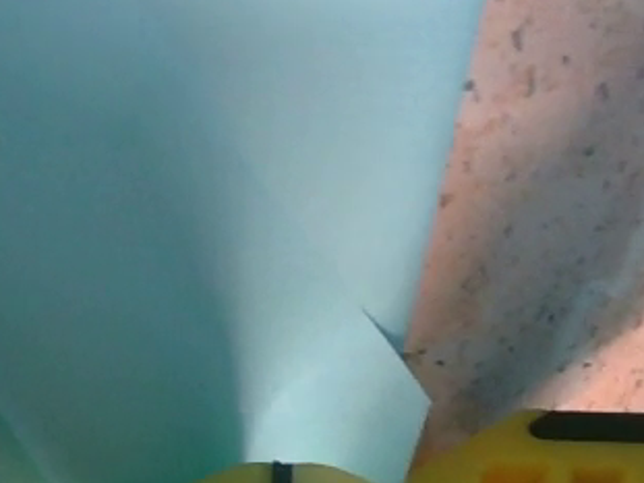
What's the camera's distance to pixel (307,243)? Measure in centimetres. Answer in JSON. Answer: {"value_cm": 9.1}
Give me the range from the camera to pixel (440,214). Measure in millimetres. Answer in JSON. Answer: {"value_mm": 112}
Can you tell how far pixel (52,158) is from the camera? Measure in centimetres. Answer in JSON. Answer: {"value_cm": 6.4}
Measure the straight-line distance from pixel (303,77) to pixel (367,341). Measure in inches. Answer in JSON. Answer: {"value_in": 1.6}
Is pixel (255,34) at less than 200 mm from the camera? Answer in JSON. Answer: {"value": true}
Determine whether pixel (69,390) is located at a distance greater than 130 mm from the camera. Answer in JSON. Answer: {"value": false}
